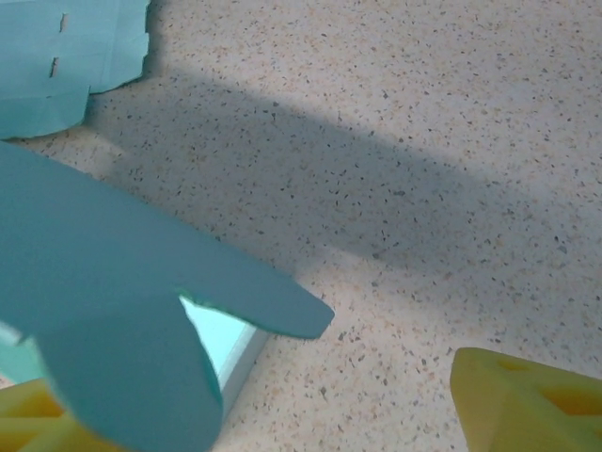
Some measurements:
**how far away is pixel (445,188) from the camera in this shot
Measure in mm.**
Somewhere near 235 millimeters.

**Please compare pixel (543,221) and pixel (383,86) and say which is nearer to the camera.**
That's pixel (543,221).

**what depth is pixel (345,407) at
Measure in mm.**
Looks like 203 millimeters.

